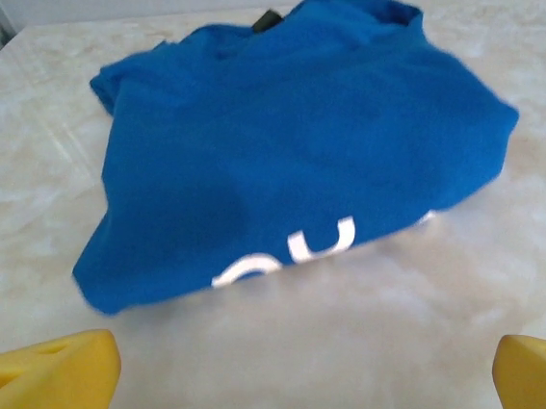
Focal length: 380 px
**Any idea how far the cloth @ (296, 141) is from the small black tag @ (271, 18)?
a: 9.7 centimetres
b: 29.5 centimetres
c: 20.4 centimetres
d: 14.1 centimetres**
a

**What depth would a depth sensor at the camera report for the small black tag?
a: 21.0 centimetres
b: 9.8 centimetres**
a

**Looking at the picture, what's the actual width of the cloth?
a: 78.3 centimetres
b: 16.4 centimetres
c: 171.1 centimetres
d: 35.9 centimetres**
b

